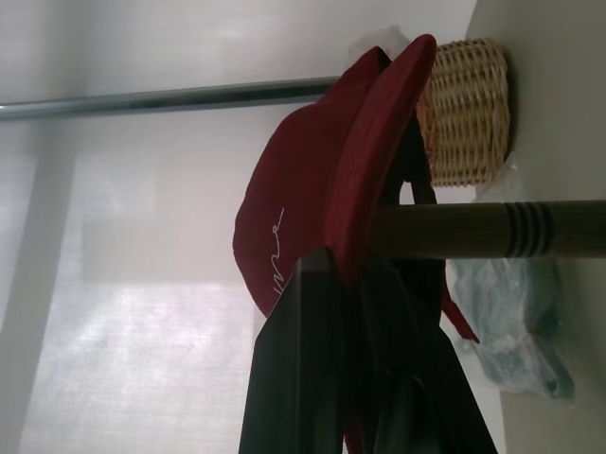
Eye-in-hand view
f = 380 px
camera depth of the brim at (380, 162) ... 85 mm
camera range to the surface at (193, 92) ... 836 mm
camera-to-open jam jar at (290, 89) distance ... Not in the image
the surface at (122, 161) camera range ... 853 mm
